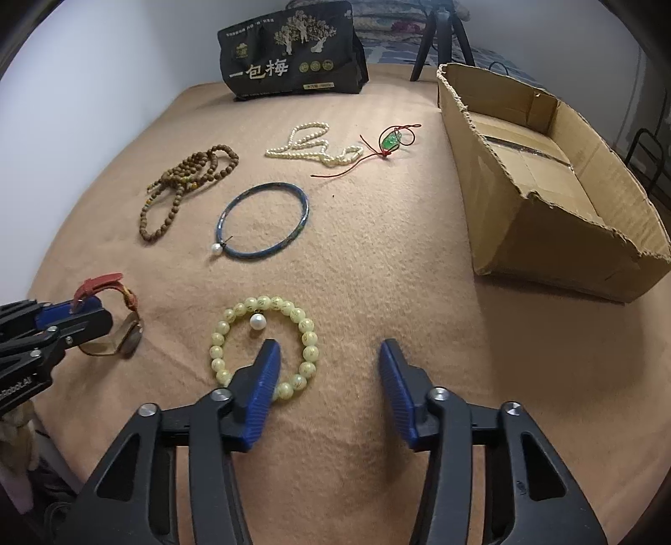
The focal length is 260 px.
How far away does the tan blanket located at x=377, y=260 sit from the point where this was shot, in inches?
It's about 5.7 inches away.
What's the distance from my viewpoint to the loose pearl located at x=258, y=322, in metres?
0.130 metres.
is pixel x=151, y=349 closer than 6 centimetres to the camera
Nope
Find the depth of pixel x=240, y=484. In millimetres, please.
Around 90 millimetres.
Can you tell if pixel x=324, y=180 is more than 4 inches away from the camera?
Yep
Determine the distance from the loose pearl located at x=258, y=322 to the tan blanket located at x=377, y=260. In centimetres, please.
It's about 7.4 centimetres.
